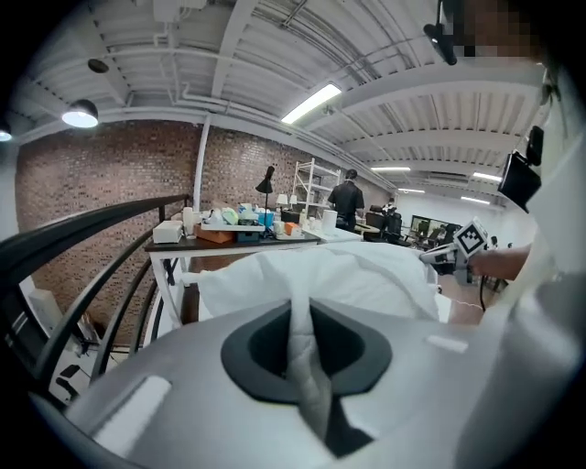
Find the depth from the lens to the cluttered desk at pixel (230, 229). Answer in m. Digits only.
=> 0.75
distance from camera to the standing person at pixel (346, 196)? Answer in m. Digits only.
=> 1.79
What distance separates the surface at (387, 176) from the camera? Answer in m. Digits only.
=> 4.61
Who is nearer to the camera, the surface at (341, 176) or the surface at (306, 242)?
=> surface at (306, 242)
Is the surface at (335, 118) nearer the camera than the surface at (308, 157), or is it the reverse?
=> surface at (335, 118)
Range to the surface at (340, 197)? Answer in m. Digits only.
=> 1.85
